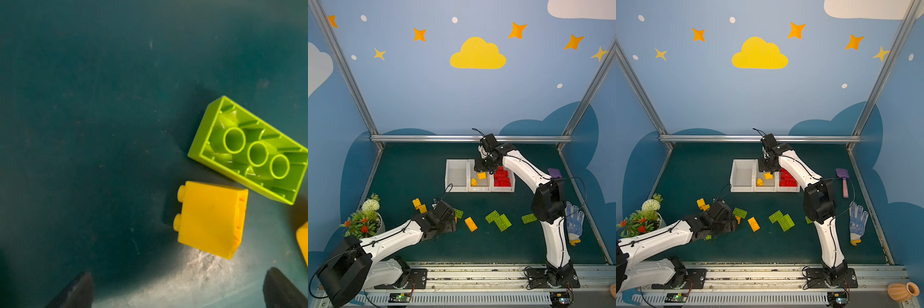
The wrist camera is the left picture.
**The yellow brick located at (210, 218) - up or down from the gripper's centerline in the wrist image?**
up

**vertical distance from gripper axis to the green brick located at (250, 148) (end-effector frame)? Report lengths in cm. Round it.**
up by 4

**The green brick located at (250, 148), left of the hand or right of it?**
right

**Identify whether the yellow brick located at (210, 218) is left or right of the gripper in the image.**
right

